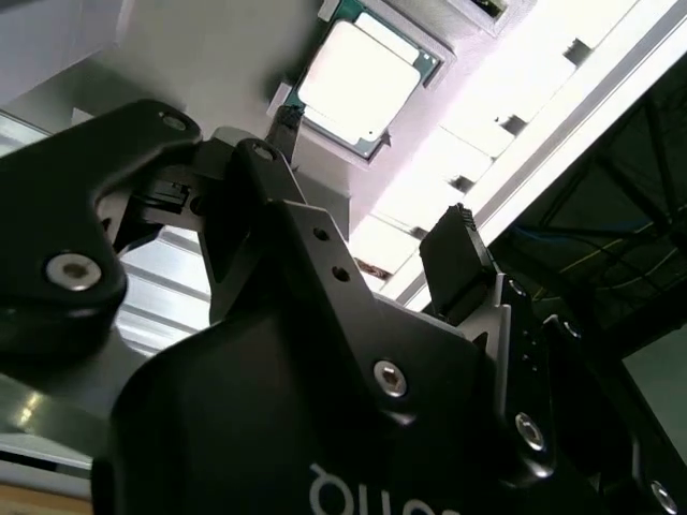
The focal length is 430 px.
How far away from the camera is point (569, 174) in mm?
1090

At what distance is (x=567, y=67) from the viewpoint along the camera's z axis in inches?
7.67

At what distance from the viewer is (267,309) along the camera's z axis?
7.9 centimetres

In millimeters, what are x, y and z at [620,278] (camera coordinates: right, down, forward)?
(900, 72, 1355)

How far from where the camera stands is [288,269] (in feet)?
0.281

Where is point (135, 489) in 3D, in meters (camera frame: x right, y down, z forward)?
(-0.025, 0.028, 0.050)

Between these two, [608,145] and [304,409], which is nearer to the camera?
[304,409]

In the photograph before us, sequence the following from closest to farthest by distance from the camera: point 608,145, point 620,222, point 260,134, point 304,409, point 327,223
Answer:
point 304,409 < point 327,223 < point 260,134 < point 608,145 < point 620,222

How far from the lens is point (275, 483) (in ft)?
0.183

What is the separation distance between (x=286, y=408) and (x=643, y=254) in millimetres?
1545

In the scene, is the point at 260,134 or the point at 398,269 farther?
the point at 398,269

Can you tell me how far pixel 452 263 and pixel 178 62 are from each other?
148 millimetres

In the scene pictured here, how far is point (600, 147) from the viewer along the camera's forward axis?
40.89 inches

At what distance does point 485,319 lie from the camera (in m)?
0.112

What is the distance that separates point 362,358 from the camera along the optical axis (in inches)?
2.69

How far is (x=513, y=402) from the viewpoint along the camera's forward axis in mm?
79

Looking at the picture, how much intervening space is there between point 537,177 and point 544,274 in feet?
3.979

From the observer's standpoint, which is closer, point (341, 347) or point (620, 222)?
point (341, 347)

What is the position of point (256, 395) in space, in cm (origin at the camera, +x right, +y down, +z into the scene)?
(-1.3, 2.1, 6.4)

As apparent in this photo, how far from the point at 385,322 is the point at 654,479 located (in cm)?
6.6

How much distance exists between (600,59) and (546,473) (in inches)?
7.65

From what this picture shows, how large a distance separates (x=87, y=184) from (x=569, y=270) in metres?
1.466

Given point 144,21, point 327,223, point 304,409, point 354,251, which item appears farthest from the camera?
point 354,251
